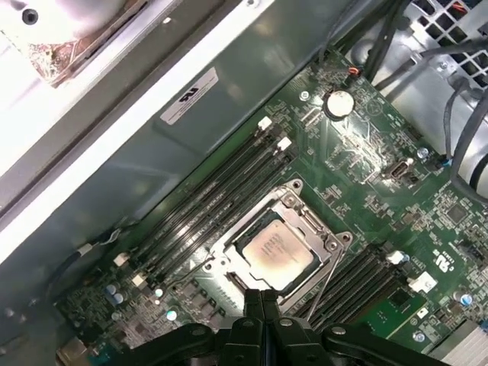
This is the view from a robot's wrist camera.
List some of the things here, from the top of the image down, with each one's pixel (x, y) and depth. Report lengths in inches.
1. black cable: [341, 17]; 8.0 in
2. black cable: [356, 33]; 9.8 in
3. black cable: [472, 45]; 8.4 in
4. black cable: [374, 61]; 9.5 in
5. black cable: [462, 85]; 9.4 in
6. black cable: [470, 130]; 7.2 in
7. green motherboard: [412, 268]; 9.1 in
8. black cable: [54, 278]; 7.3 in

